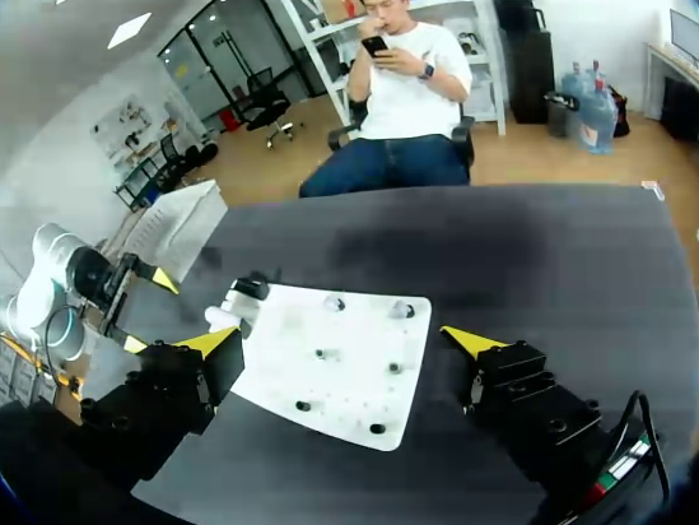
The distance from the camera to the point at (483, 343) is 3.3in.
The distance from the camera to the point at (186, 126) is 153.8in.
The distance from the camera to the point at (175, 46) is 110.0in.
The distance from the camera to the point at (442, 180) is 29.3in.
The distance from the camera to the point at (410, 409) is 8.6in.
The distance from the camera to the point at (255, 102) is 102.2in.
